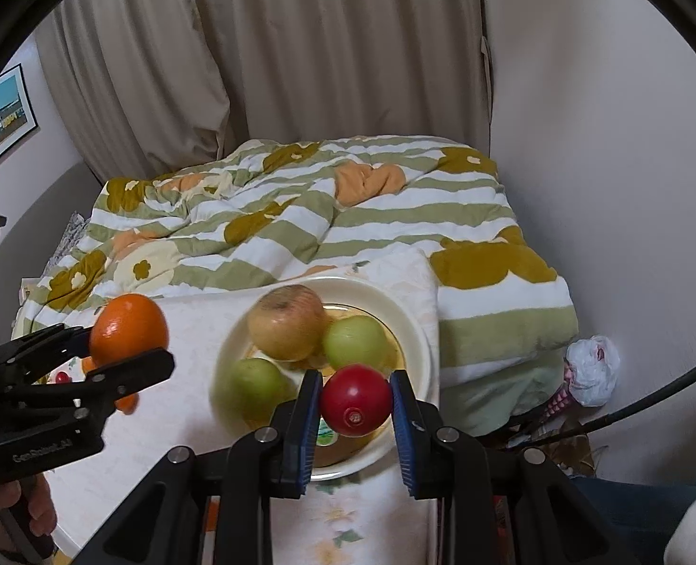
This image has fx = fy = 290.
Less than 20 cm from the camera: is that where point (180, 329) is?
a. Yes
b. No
b. No

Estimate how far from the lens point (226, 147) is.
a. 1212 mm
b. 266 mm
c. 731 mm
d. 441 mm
a. 1212 mm

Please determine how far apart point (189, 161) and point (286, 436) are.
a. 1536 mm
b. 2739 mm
a. 1536 mm

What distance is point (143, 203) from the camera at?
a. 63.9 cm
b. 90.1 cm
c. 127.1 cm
b. 90.1 cm

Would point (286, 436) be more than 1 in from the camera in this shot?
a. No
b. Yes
b. Yes

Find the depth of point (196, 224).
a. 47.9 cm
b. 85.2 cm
b. 85.2 cm

